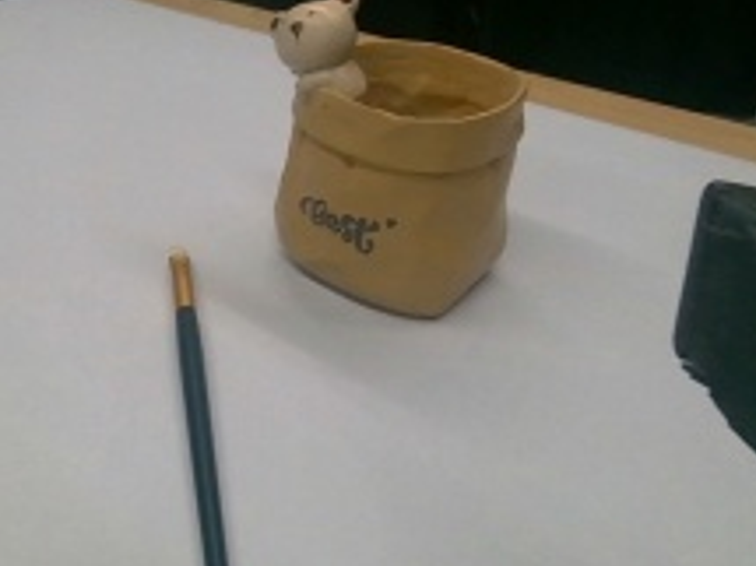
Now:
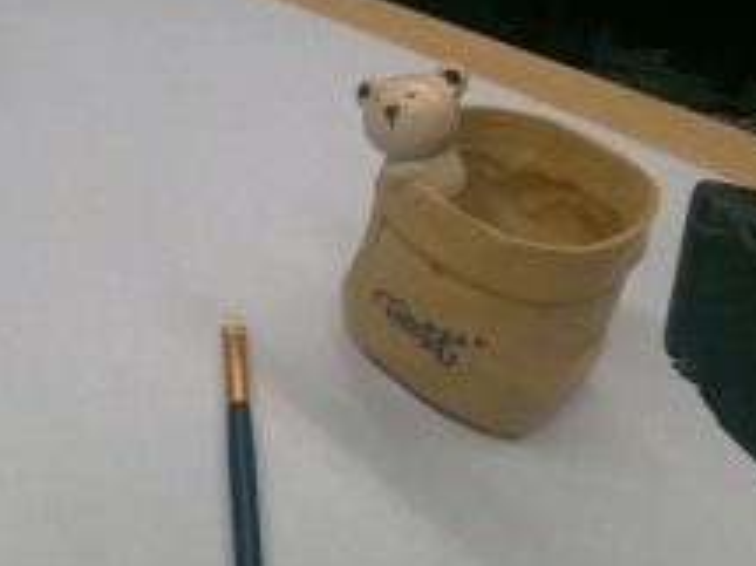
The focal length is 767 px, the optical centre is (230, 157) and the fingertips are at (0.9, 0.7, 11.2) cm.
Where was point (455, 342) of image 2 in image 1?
[370, 228]
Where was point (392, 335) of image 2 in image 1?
[318, 238]
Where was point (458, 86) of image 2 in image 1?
[351, 4]
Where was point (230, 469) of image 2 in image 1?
[181, 361]
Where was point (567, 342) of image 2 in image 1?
[466, 217]
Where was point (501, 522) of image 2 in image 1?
[424, 378]
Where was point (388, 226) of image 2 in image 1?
[305, 137]
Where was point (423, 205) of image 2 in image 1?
[330, 107]
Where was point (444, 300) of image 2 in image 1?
[357, 190]
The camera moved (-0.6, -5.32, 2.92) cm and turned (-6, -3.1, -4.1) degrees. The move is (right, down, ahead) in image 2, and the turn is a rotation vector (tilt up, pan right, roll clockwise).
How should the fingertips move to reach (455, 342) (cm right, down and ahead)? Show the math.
Match in image 1: (370, 228)
Lens distortion: small
With the camera's turn undone = (370, 228) rotated by (6, 3.1, 4.1) degrees = (410, 159)
Parallax in y = 159 − 342 = -183 px
Pixels from centre = 159 − 157 = 2 px
Depth = (focal length × move down − pixels from centre × move ahead) ÷ parallax = (767 × (-5.32) − 2 × 2.92) ÷ (-183) = (-4080.44 − 5.84) ÷ (-183) = -4086.28 ÷ (-183) = 22.3 cm
Right of the camera = (x − centre x) × depth ÷ focal length = (455 − 230) × 22.3 ÷ 767 = 6.5 cm
Down from the camera = (y − centre y) × depth ÷ focal length = (342 − 157) × 22.3 ÷ 767 = 5.4 cm
From the fingertips = (right, down, depth) − fingertips = (6.5, 5.4, 22.3) − (0.9, 0.7, 11.2) = (5.6, 4.7, 11.1) cm
If I closed now, would that point be between the fingertips? no
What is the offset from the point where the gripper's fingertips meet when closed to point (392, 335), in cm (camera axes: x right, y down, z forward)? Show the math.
Match in image 1: (318, 238)
Lens distortion: small
With the camera's turn undone = (318, 238) rotated by (6, 3.1, 4.1) degrees = (357, 165)
Parallax in y = 165 − 335 = -170 px
Pixels from centre = 165 − 157 = 8 px
Depth = (focal length × move down − pixels from centre × move ahead) ÷ parallax = (767 × (-5.32) − 8 × 2.92) ÷ (-170) = (-4080.44 − 23.36) ÷ (-170) = -4103.8 ÷ (-170) = 24.1 cm
Right of the camera = (x − centre x) × depth ÷ focal length = (392 − 230) × 24.1 ÷ 767 = 5.1 cm
Down from the camera = (y − centre y) × depth ÷ focal length = (335 − 157) × 24.1 ÷ 767 = 5.6 cm
From the fingertips = (right, down, depth) − fingertips = (5.1, 5.6, 24.1) − (0.9, 0.7, 11.2) = (4.2, 4.9, 12.9) cm
If I closed now, would that point be between the fingertips? no
